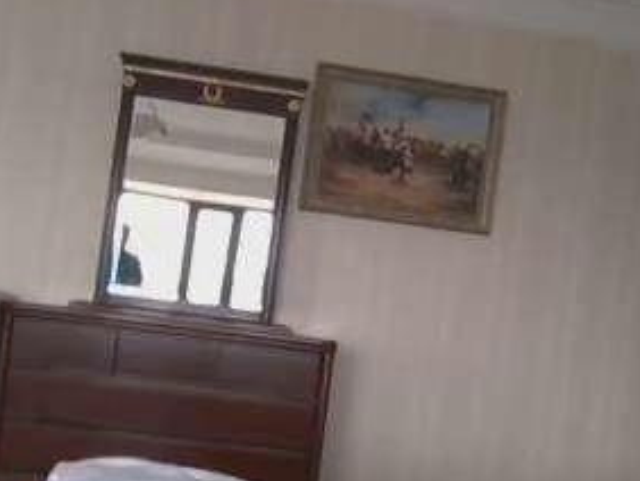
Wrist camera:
(1) Between the spot at pixel <182, 309> and the dark dresser at <155, 402>, which is at greater depth?
[a] the spot at pixel <182, 309> [b] the dark dresser at <155, 402>
Solution: a
(2) Can you tell how far the spot at pixel <591, 259> is from the camera?
[a] 175 centimetres [b] 376 centimetres [c] 81 centimetres
Solution: b
(3) So is the spot at pixel <275, 393> further from the camera than 100 centimetres, would you say?
[a] Yes [b] No
Solution: a
(4) Along the optical axis, what's the offset from the spot at pixel <255, 425> to the spot at pixel <253, 205>?
[a] 29 centimetres [b] 88 centimetres [c] 51 centimetres
Solution: c
